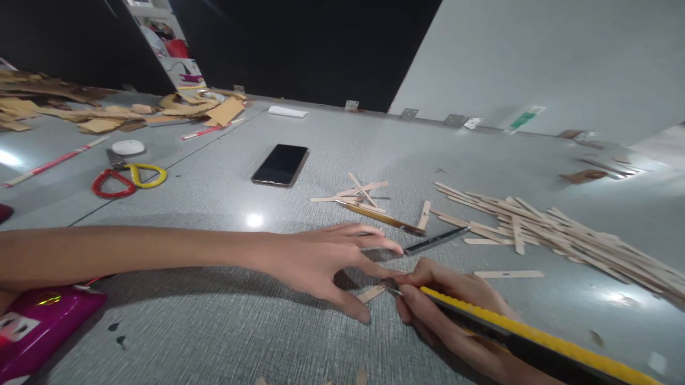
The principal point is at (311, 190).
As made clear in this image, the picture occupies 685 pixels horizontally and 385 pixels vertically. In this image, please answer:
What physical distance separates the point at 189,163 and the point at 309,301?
0.385m

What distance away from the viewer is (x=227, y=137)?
451 mm

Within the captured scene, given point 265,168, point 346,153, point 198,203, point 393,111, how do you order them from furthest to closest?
point 393,111, point 346,153, point 265,168, point 198,203

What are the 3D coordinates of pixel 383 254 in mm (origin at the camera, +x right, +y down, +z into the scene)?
(97, 114, 233)

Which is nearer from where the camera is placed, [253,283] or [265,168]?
[253,283]

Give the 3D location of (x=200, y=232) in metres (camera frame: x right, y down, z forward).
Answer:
(-0.120, 0.059, 0.186)

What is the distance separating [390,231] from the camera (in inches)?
10.34

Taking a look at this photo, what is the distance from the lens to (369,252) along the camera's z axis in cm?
23.5

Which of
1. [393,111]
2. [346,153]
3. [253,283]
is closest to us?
[253,283]

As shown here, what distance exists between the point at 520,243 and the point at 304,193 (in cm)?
34.2

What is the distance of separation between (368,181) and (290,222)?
0.622 ft

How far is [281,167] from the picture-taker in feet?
1.139

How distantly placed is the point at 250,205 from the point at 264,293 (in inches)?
6.22

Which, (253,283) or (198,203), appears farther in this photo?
(198,203)

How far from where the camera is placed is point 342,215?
28.0 cm

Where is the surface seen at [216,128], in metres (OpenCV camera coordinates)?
(-0.262, -0.229, 0.477)

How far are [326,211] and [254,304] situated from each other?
17.4 centimetres

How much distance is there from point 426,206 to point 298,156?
28.1 centimetres

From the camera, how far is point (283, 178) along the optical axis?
32.7 cm

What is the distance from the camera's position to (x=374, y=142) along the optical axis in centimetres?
48.1

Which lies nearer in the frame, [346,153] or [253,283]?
[253,283]

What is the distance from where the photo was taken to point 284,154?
38.3 cm

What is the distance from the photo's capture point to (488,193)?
0.343 metres
